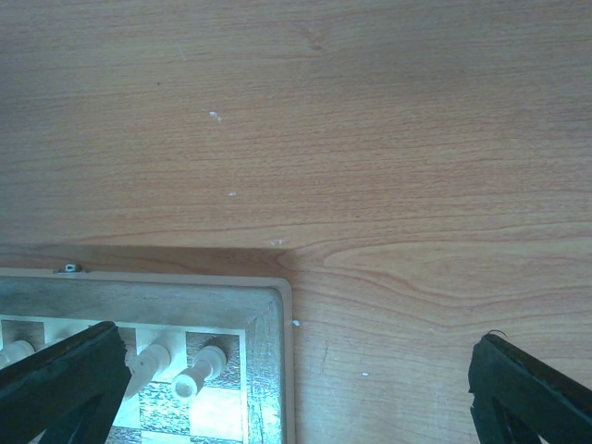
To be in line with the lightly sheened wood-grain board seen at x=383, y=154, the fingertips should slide 0.043 m right.
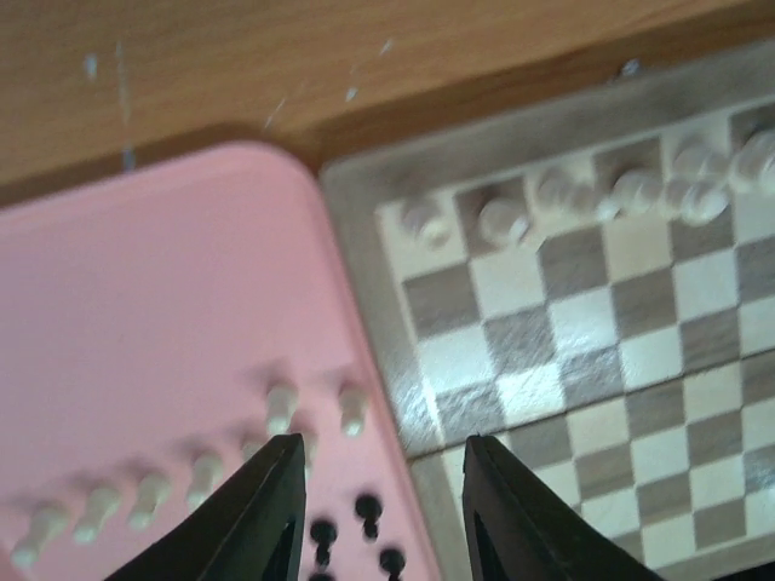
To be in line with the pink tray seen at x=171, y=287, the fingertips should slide 0.100 m left.
